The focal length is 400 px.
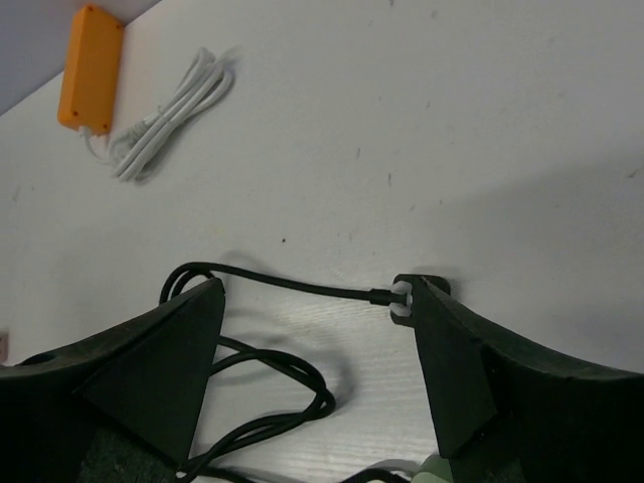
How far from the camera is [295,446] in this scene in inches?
11.40

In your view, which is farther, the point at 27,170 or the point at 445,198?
the point at 27,170

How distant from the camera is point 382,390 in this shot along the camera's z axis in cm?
26.6

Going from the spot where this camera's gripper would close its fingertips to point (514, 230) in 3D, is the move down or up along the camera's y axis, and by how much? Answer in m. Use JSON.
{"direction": "up", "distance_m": 0.023}

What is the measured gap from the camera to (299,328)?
306 millimetres

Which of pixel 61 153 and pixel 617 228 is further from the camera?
pixel 61 153

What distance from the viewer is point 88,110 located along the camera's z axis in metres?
0.47

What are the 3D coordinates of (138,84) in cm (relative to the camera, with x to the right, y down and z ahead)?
(-23.7, -19.2, 48.3)

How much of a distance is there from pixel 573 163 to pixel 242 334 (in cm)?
27.2

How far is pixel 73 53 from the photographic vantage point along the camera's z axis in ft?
1.56

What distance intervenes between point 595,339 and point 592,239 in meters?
0.06

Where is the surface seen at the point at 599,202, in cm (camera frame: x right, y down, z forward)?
(15.5, -2.1, 22.5)

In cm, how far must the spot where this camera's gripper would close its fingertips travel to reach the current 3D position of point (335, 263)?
15.3

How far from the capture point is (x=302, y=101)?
13.71 inches

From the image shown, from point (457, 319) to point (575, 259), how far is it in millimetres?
166

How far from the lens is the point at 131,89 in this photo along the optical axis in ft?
1.60

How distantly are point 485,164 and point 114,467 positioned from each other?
0.25 metres

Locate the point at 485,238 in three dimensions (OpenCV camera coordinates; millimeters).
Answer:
(100, 0, 252)

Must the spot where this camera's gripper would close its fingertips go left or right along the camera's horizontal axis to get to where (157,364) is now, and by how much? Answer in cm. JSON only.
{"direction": "left", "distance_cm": 3.6}

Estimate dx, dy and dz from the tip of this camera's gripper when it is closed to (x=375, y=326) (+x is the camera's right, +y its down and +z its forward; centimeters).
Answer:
(3.7, 4.3, 12.8)

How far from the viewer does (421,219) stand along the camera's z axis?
0.28 meters

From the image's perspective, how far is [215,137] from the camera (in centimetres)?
39.5

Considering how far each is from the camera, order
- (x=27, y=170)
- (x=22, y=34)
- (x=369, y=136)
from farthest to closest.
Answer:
(x=27, y=170), (x=22, y=34), (x=369, y=136)

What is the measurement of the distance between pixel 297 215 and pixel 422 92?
136 millimetres

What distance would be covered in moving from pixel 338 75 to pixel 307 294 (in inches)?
7.28

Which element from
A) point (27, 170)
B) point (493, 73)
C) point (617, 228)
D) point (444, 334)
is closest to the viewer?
point (444, 334)

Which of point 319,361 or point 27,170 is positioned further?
point 27,170
